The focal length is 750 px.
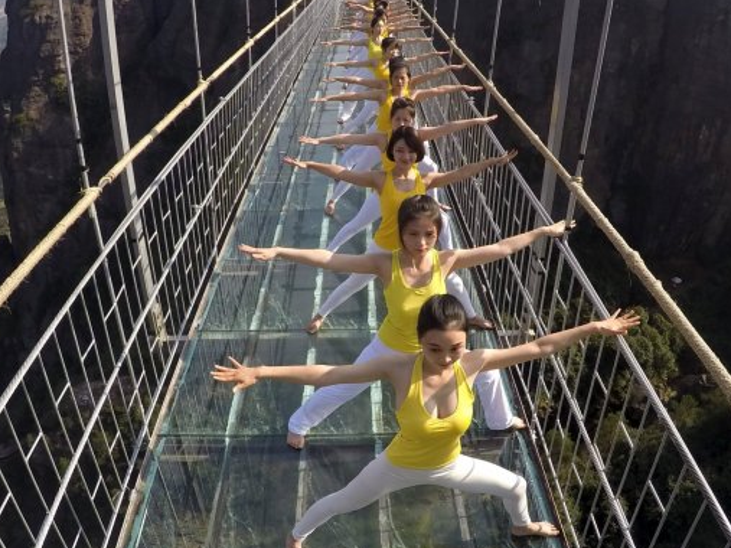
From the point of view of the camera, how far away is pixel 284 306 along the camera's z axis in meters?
4.59

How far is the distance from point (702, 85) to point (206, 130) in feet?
101

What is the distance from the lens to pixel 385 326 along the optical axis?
10.0 ft

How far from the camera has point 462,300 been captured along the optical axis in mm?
3675

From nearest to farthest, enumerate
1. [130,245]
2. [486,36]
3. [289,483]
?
1. [289,483]
2. [130,245]
3. [486,36]

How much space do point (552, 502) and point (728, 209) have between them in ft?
107

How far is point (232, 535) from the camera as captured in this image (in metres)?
2.89

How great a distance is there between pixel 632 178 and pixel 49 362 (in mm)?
23443

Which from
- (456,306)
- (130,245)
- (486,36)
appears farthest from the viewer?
(486,36)

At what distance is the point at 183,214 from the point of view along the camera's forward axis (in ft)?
15.5

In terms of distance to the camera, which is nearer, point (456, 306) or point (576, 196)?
point (456, 306)

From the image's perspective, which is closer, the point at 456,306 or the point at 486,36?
the point at 456,306

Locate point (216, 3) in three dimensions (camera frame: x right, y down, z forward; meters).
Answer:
(-5.65, -10.43, 29.83)

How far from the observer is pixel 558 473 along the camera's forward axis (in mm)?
3255

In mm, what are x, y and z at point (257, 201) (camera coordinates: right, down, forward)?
(-837, -572, 6046)

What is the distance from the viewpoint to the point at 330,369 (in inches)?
100

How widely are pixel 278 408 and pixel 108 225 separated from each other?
23164mm

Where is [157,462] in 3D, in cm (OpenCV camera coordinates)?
(-83, 76, 313)

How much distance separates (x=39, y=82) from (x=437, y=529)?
30.9 metres

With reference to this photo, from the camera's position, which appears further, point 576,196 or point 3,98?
point 3,98

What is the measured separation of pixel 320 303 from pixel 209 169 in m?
1.15

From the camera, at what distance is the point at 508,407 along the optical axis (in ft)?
10.7

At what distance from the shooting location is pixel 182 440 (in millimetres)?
3288
